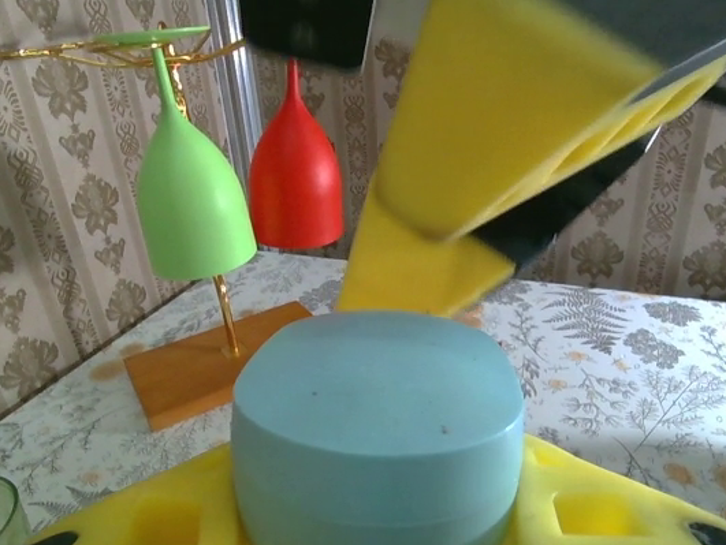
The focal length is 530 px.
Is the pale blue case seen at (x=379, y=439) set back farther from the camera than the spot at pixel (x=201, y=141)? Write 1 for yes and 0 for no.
0
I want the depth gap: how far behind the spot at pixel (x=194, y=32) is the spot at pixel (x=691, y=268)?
Approx. 337 mm.
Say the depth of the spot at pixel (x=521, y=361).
Approx. 561 mm.
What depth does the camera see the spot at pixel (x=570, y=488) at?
Approx. 69 mm.
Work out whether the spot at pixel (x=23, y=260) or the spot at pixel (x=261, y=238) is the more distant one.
The spot at pixel (x=23, y=260).
